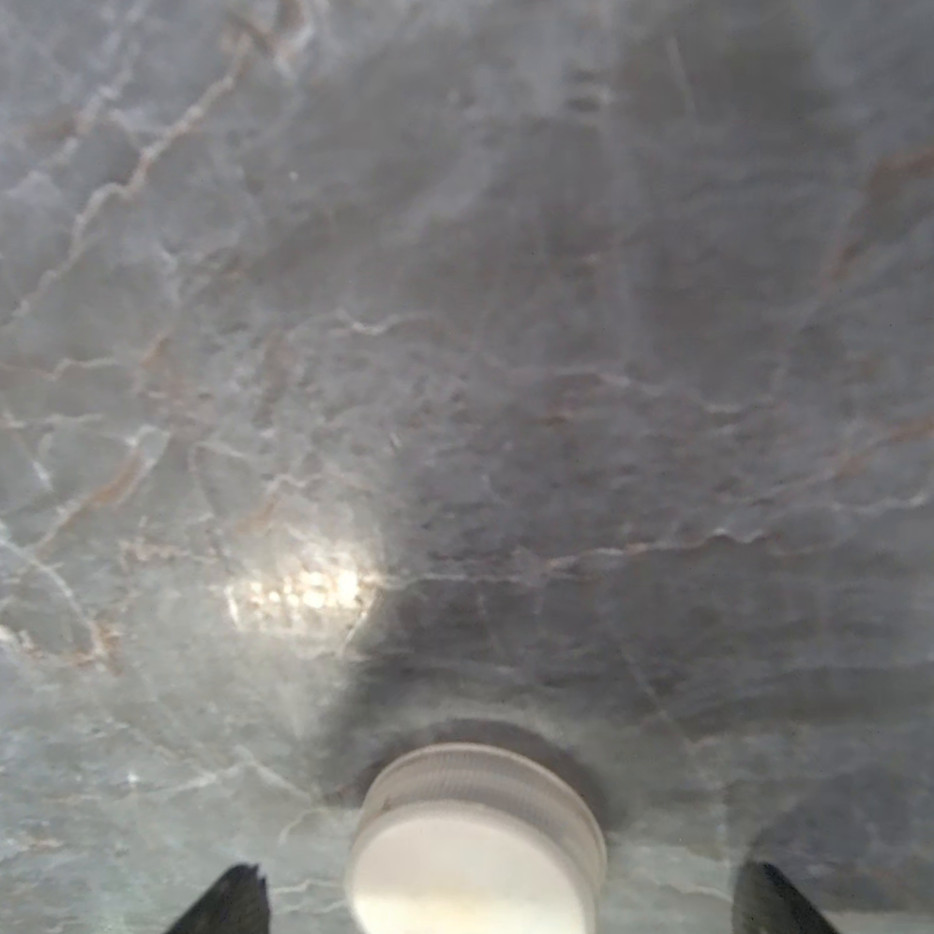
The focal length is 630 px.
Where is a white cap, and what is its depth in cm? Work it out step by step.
Location: (474, 869)
Opposite edges: (354, 841), (596, 901)
Size in pixels = √((596 - 354)² + (901 - 841)²) = 249 px
Actual size ≈ 3.6 cm
Depth = focal length × actual size / size in pixels = 630 × 3.6 / 249 = 9.1 cm
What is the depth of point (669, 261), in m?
0.067
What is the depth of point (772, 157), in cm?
6.2
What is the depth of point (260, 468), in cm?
8.5
